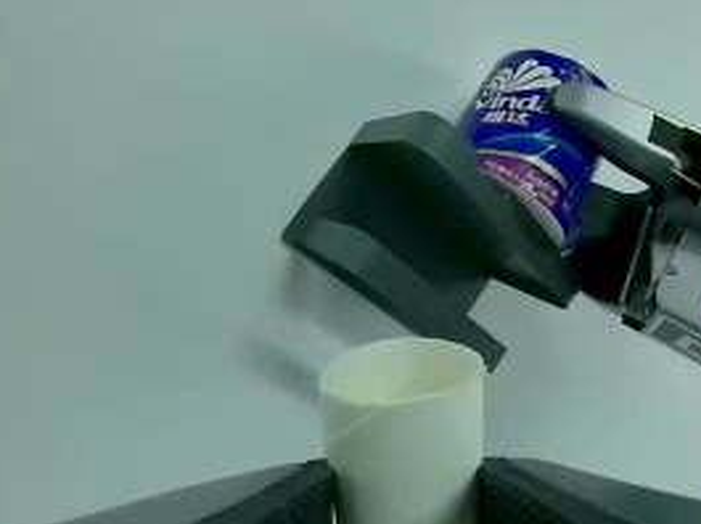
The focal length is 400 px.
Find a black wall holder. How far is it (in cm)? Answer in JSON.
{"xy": [406, 215], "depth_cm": 28.7}
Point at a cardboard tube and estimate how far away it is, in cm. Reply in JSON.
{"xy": [424, 461], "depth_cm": 8.5}
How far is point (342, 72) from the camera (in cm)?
24.5
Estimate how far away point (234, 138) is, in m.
0.225
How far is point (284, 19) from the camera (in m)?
0.220
